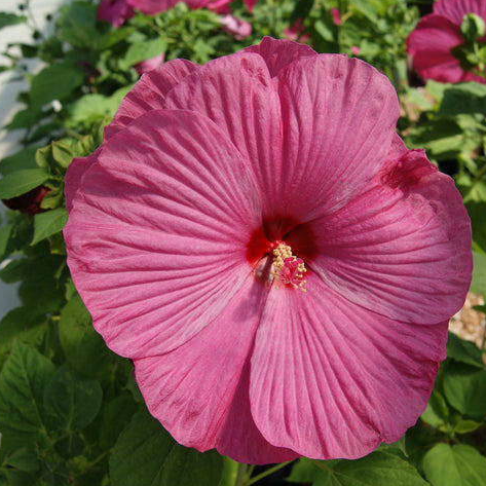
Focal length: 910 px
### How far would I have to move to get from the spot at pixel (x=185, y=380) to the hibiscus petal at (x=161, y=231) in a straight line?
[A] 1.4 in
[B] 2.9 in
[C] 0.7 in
B

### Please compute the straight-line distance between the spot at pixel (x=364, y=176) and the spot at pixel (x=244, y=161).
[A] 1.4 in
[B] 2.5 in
B

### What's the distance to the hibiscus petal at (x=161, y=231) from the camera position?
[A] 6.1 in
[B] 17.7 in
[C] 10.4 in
B

